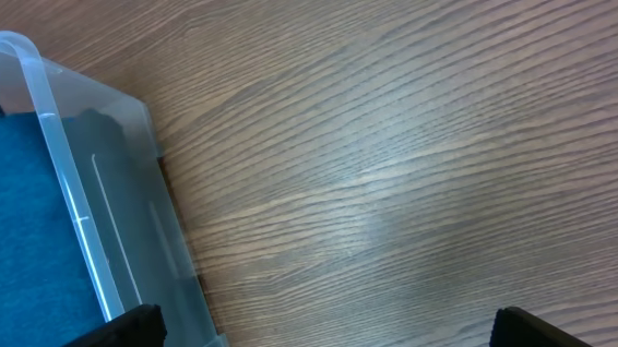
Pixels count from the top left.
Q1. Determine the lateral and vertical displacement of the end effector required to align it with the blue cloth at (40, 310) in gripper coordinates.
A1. Move the gripper 22.1 cm to the left and 12.1 cm down.

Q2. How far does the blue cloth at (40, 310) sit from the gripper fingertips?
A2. About 28.5 cm from the blue cloth at (40, 310).

